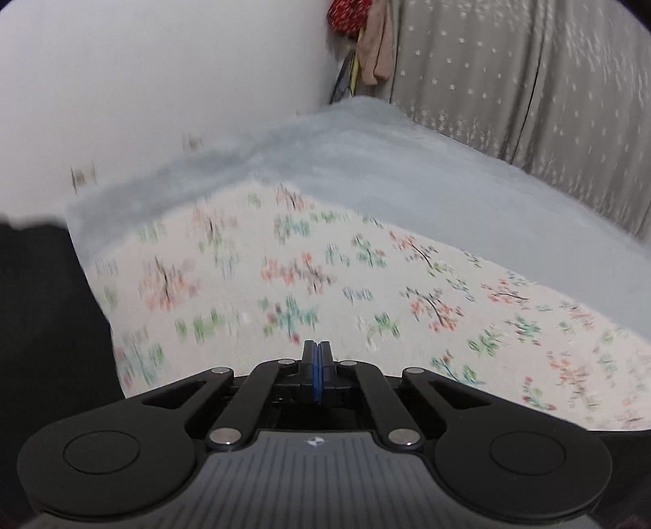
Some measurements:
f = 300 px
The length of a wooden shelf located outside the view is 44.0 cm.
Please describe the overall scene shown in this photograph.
A black and grey gripper extends into the foreground in front of a pale cloth printed with red and green sprigs. The cloth lies on a larger light grey covering, with a white wall behind it to the left. Grey patterned curtains hang at the upper right, beside some hanging fabric items.
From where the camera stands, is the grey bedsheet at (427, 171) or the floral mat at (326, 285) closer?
The floral mat
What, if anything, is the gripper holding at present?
The gripper does not appear to be holding anything.
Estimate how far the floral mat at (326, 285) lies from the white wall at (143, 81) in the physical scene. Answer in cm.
~102.2 centimetres
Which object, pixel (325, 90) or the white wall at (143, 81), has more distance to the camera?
Pixel (325, 90)
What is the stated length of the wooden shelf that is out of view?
The stated length of the wooden shelf is 44.0 cm.
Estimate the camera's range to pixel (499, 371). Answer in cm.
~19.8 centimetres
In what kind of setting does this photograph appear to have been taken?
An indoor room
